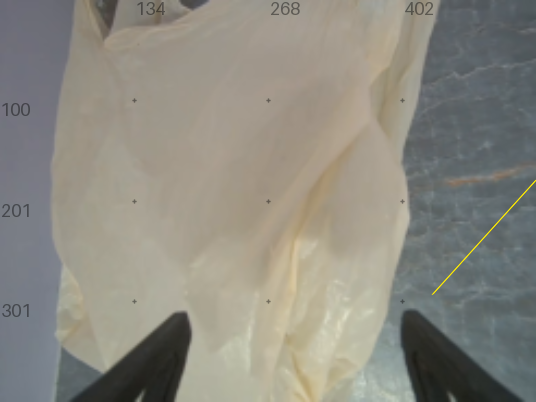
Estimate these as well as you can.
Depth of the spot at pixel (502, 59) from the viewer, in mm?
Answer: Its depth is about 168mm.
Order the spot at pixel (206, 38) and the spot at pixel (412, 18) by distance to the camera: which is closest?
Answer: Closer: the spot at pixel (412, 18)
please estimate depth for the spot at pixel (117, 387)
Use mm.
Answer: 65mm or so.
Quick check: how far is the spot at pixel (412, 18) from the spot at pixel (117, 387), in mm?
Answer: Around 288mm, point to point.
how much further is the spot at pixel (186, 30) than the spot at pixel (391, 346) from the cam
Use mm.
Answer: I'd say 45mm.
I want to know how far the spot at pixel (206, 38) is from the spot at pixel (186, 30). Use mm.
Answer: They're about 24mm apart.
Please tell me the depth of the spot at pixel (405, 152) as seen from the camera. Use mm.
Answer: Approximately 190mm.
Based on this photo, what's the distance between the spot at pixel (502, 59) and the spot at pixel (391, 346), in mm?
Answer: They're about 246mm apart.
